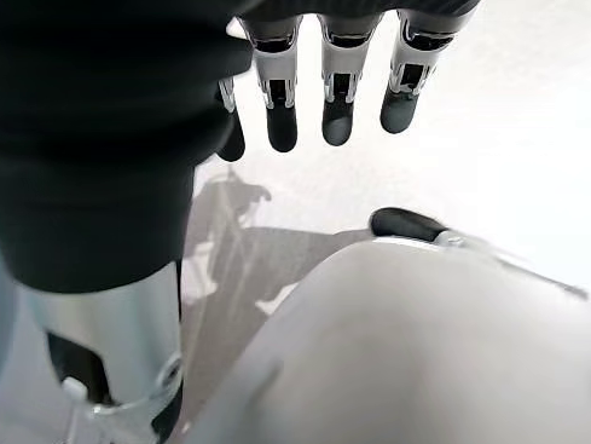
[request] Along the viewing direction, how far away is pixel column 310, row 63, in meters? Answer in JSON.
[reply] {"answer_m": 0.645}
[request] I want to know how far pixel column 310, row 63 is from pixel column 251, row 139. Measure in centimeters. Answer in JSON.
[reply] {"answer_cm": 16.8}
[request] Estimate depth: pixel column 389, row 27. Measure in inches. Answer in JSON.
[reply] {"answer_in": 23.4}
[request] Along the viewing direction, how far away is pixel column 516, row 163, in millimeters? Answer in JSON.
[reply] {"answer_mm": 544}
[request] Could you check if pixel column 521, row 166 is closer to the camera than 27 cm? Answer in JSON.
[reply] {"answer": false}
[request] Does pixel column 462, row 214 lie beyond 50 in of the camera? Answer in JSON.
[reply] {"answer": false}
